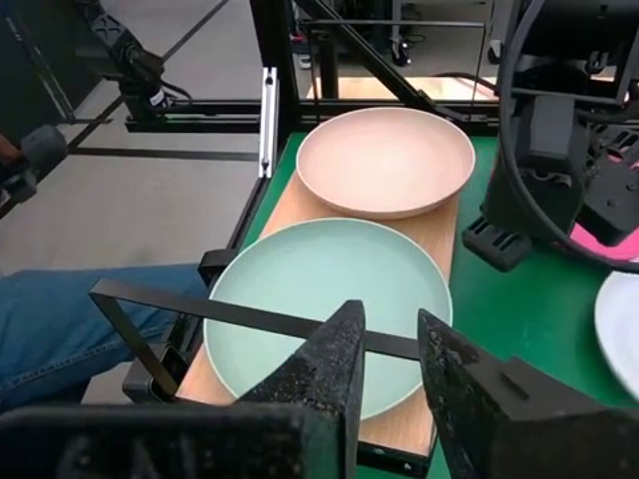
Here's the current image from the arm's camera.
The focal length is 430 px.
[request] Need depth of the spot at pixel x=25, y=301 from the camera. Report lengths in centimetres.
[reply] 69.3 cm
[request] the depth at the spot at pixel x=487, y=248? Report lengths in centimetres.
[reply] 35.6 cm
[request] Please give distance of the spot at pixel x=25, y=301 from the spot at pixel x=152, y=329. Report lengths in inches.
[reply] 8.8 in
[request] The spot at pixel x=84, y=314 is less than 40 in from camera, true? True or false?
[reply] true
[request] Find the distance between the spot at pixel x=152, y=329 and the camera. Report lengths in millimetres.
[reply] 643 mm
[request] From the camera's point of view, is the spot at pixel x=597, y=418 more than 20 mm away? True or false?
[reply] true
